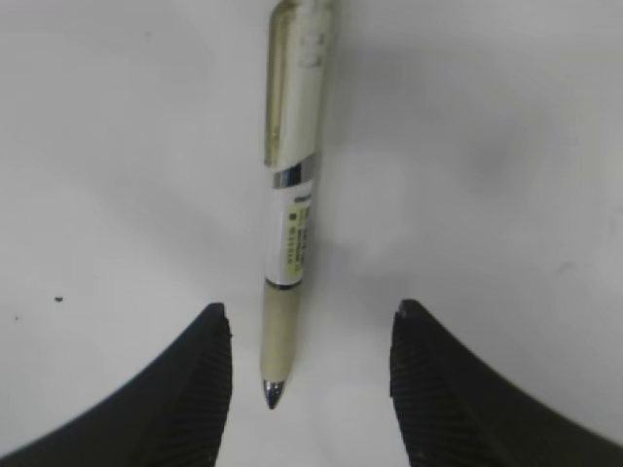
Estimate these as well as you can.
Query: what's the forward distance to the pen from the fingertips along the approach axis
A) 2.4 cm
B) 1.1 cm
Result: A)
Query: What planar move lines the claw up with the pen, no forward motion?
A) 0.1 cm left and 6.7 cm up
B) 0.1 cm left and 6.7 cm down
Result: A)
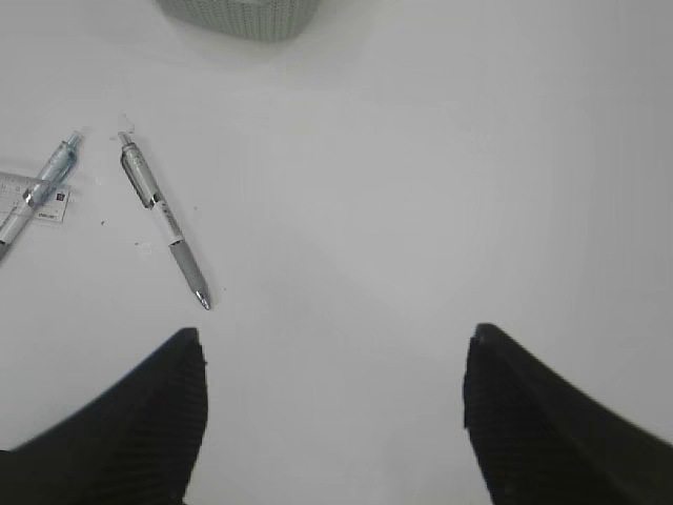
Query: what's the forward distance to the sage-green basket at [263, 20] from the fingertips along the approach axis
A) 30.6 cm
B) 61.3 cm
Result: A)
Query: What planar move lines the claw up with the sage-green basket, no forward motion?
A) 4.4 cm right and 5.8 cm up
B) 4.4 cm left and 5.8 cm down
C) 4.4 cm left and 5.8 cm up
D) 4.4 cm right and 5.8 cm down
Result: C)
